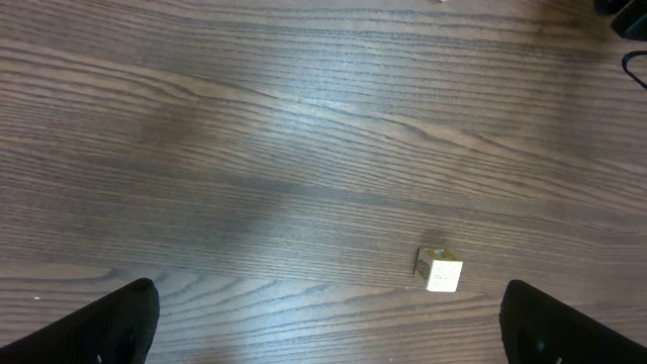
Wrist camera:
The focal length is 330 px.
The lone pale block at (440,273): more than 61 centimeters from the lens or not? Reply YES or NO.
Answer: NO
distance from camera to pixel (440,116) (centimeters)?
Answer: 29.5 centimeters
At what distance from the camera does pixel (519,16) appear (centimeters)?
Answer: 28.9 centimeters
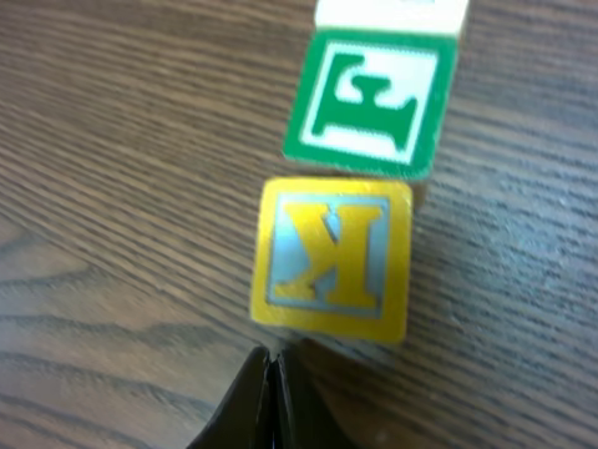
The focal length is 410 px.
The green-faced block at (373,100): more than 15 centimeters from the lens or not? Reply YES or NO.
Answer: NO
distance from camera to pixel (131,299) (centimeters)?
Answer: 12.3 centimeters
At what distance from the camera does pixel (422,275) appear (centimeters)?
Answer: 10.2 centimeters
